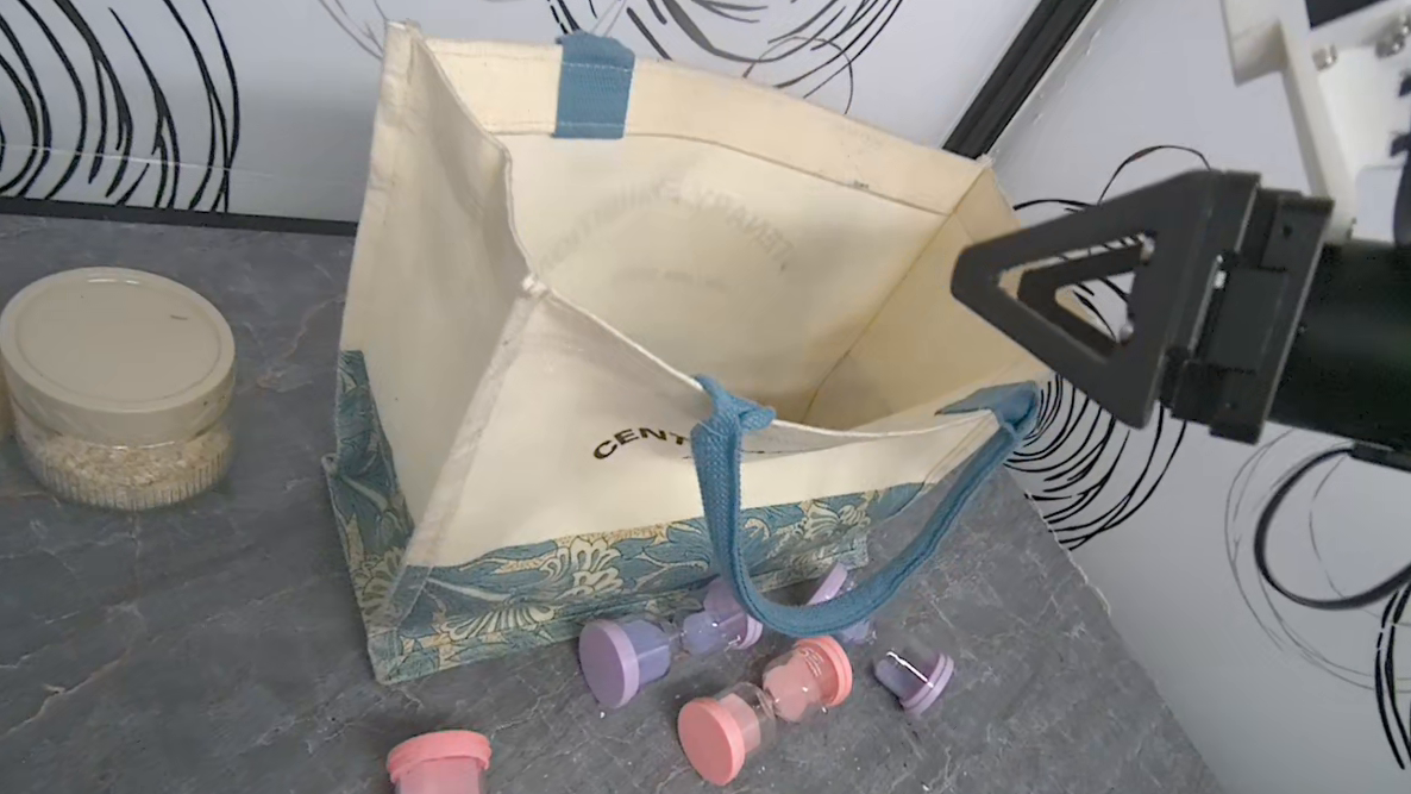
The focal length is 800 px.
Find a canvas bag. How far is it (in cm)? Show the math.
Position in the image: (625, 229)
Edge pixels: (339, 350), (1033, 391)
Size in the image = sqrt((1033 - 339)^2 + (391 - 350)^2) = 695 px
Actual size ≈ 32.2 cm
Depth = focal length * actual size / size in the image = 800 * 32.2 / 695 = 37.1 cm
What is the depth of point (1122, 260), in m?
0.25
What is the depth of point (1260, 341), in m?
0.23
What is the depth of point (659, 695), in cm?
45.0
